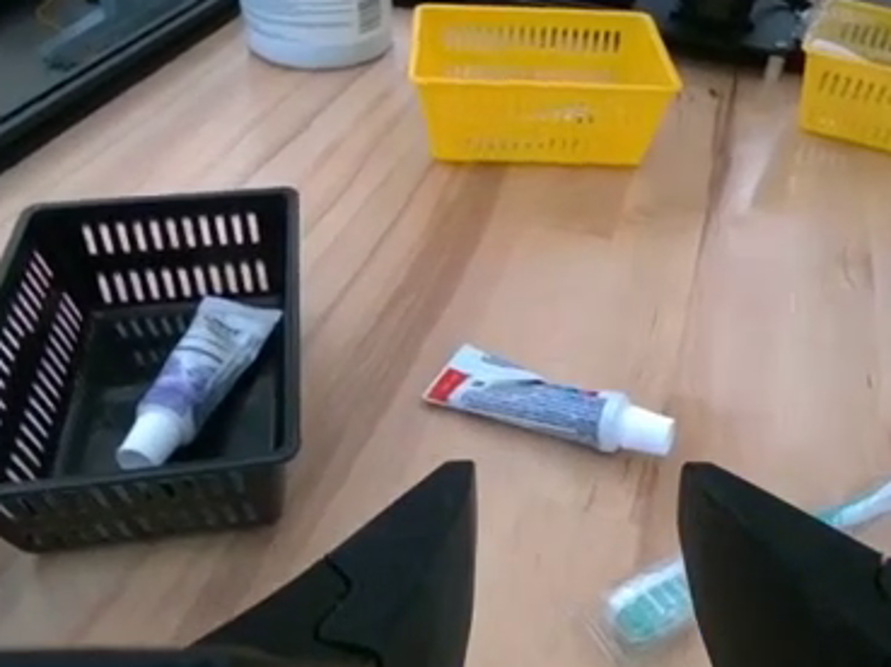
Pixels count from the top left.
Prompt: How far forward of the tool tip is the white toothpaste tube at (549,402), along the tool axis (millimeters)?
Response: Around 192 millimeters.

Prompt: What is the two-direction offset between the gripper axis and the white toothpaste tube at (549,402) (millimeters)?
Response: 4 millimeters to the right / 64 millimeters down.

